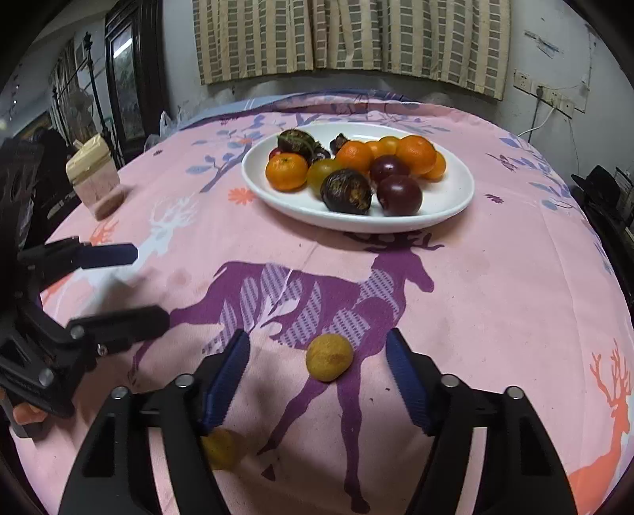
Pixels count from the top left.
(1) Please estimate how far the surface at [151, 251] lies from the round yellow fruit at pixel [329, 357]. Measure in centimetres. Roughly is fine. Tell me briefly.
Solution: Straight line: 20cm.
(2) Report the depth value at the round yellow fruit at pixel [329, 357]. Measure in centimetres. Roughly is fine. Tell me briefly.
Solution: Somewhere near 11cm.
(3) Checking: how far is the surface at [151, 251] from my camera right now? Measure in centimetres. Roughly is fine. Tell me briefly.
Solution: The camera is 20cm from the surface at [151, 251].
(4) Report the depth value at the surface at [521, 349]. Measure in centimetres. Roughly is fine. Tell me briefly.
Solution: It's about 12cm away.
